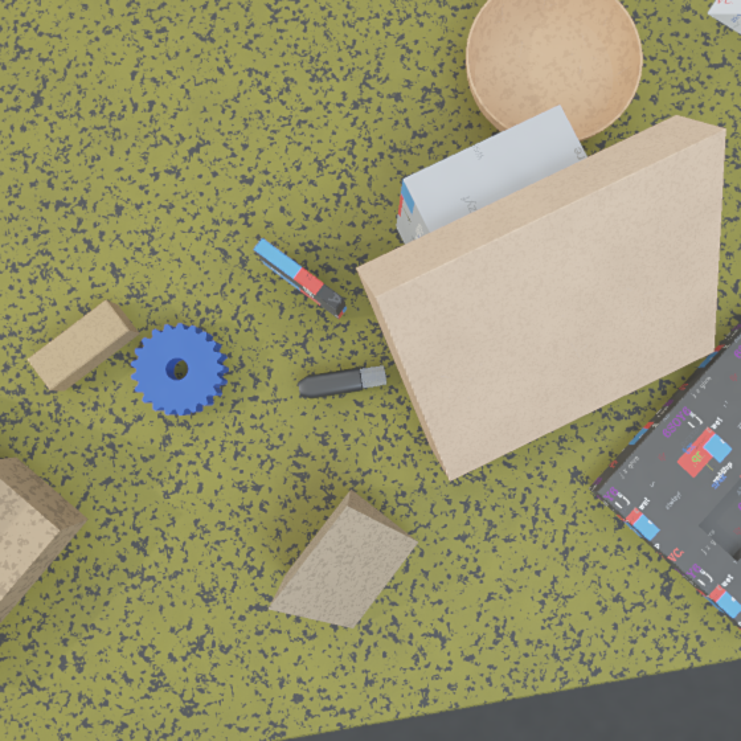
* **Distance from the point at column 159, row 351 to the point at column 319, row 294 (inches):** 4.2
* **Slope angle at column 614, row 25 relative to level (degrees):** 69
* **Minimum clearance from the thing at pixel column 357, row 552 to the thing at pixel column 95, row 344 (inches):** 6.5
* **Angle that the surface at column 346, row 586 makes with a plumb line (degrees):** 41
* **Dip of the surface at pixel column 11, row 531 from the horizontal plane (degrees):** 0
